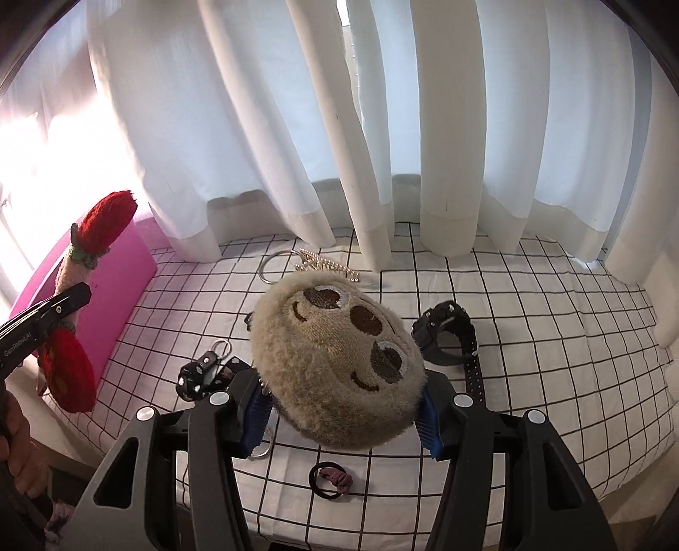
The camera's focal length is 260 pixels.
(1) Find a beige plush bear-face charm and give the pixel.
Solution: (335, 360)
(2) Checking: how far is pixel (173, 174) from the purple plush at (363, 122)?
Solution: no purple plush in this image
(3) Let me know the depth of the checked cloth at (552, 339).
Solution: 0.236 m
